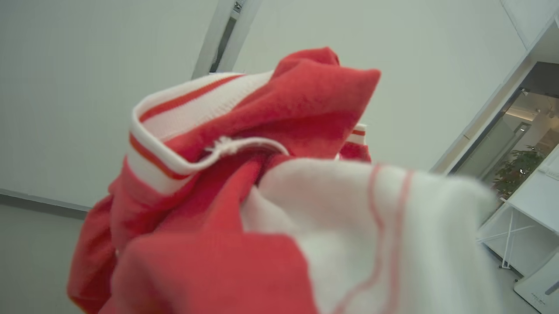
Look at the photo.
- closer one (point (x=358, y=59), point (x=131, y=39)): Point (x=131, y=39)
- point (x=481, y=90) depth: 74 cm
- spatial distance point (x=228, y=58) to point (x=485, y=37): 81 cm
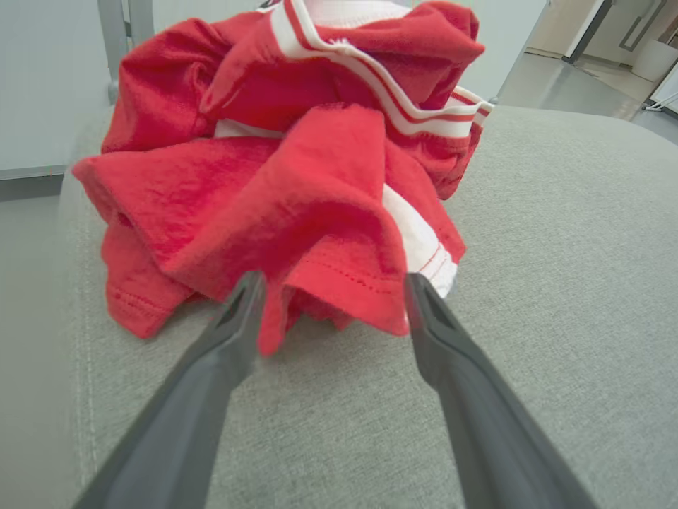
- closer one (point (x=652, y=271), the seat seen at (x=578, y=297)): The seat seen at (x=578, y=297)
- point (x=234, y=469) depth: 14 cm
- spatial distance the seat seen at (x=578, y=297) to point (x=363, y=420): 18 cm
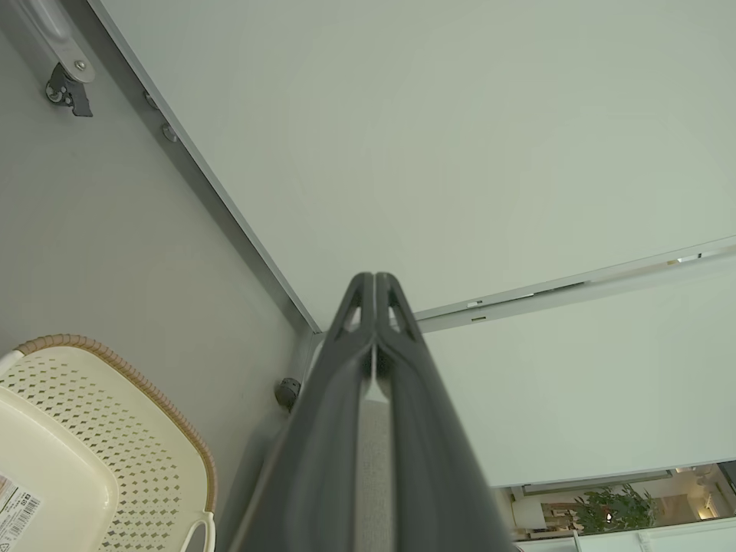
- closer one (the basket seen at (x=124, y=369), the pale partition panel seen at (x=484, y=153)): The basket
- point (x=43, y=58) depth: 51 cm
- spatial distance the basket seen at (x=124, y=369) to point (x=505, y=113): 65 cm
